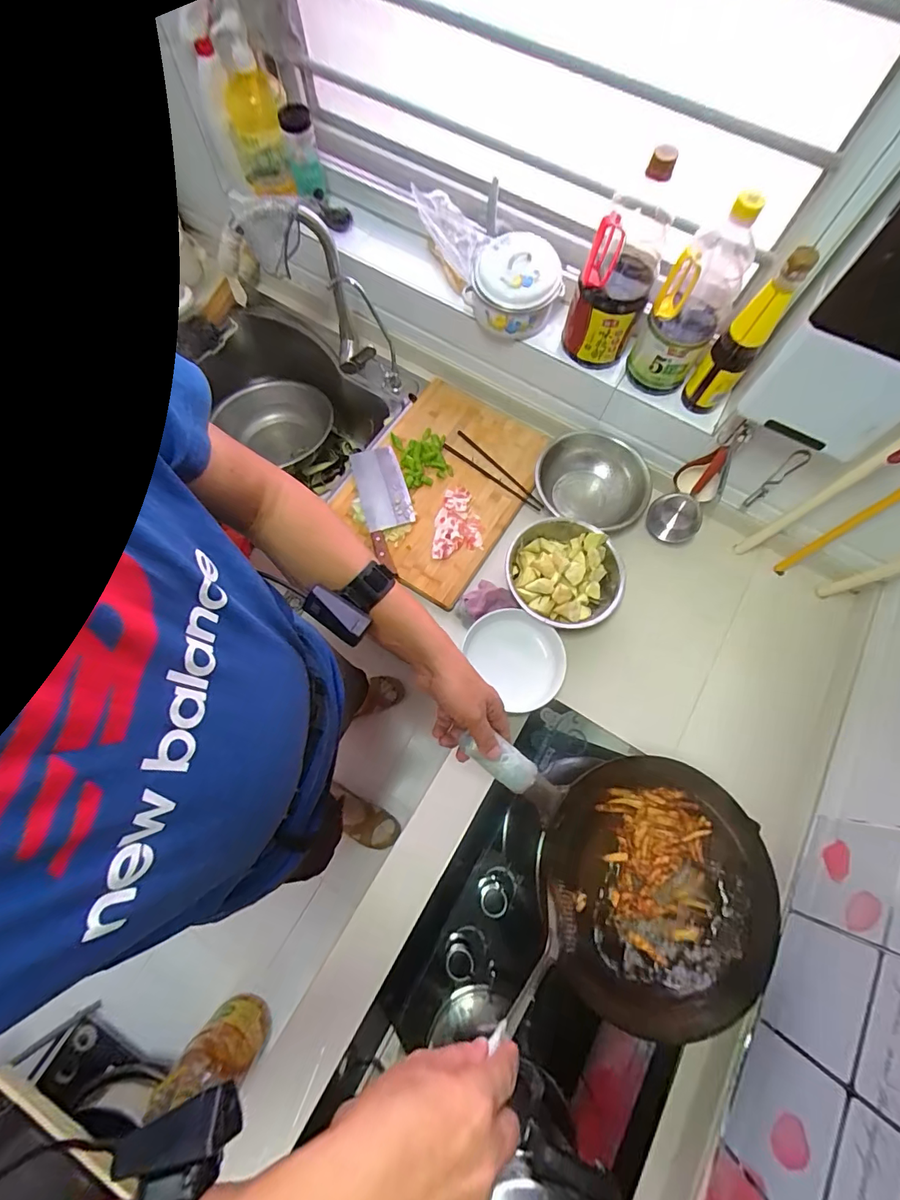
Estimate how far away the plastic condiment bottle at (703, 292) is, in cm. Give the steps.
Edge pixels: (754, 191), (645, 393)
Real size ≈ 35.8 cm
Size in pixels = √((754 - 645)² + (393 - 191)²) = 230 px
Focal length ≈ 450 px
Distance = focal length × real size / size in pixels = 450 × 35.8 / 230 = 70.0 cm
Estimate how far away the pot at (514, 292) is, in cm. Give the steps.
Edge pixels: (514, 231), (514, 341)
Real size ≈ 20.4 cm
Size in pixels = 341 - 231 = 110 px
Distance = focal length × real size / size in pixels = 450 × 20.4 / 110 = 83.5 cm
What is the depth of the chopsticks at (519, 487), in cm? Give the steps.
Edge pixels: (444, 442), (543, 508)
Real size ≈ 24.9 cm
Size in pixels = √((543 - 444)² + (508 - 442)²) = 119 px
Distance = focal length × real size / size in pixels = 450 × 24.9 / 119 = 94.2 cm
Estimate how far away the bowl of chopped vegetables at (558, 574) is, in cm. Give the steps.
Edge pixels: (506, 574), (624, 574)
Real size ≈ 21.9 cm
Size in pixels = 624 - 506 = 118 px
Distance = focal length × real size / size in pixels = 450 × 21.9 / 118 = 83.5 cm
